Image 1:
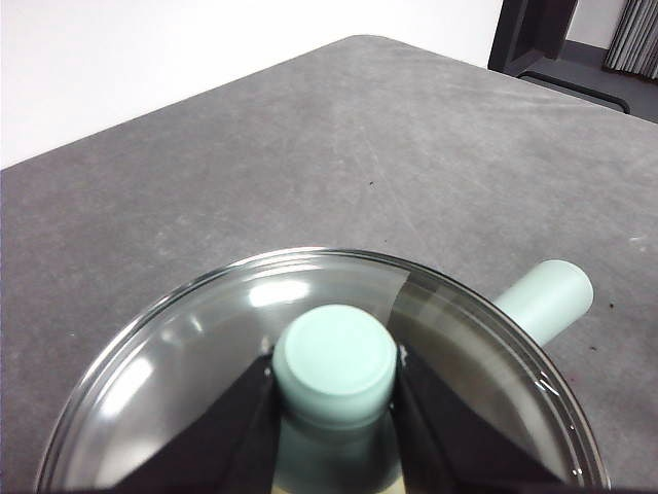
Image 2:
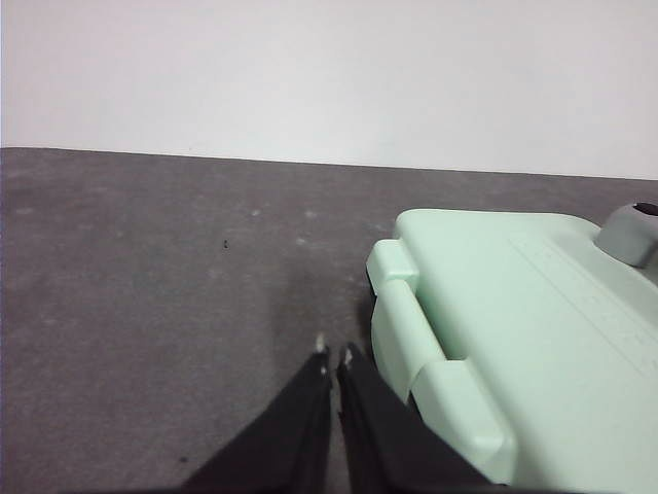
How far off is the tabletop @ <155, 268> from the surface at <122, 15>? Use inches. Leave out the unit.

15.0

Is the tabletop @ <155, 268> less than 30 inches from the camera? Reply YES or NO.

YES.

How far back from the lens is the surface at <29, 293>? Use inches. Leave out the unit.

14.1

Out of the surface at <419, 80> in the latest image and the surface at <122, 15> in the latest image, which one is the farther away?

surface at <419, 80> in the latest image

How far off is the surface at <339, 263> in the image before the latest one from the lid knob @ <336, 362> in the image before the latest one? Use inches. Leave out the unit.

3.5

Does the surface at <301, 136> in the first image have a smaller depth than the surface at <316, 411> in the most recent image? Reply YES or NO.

NO.

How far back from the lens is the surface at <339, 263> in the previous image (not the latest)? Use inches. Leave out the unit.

7.5

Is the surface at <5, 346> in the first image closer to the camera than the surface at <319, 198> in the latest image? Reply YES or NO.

YES.

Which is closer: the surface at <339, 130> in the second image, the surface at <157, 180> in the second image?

surface at <157, 180> in the second image

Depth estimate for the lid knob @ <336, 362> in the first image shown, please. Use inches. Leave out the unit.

4.1

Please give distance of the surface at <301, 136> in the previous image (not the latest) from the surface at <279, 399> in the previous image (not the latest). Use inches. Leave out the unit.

19.1

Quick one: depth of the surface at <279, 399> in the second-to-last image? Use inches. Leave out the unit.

4.0

